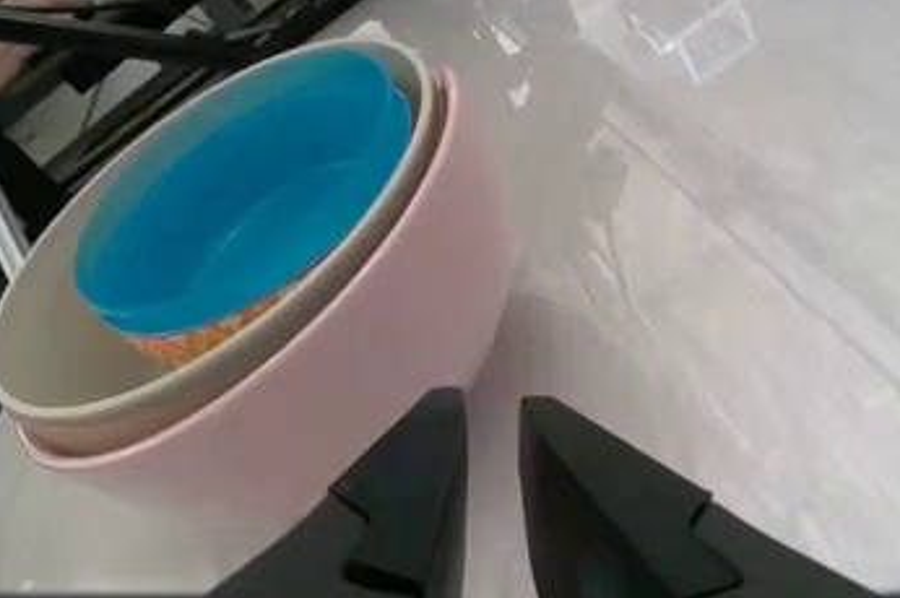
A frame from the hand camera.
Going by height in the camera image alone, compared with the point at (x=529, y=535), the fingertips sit higher.
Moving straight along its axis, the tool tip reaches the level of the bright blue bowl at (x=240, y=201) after 23.2 cm.
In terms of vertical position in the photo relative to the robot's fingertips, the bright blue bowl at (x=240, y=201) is further up.
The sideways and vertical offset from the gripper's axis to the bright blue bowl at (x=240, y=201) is 8.2 cm to the left and 3.3 cm down.
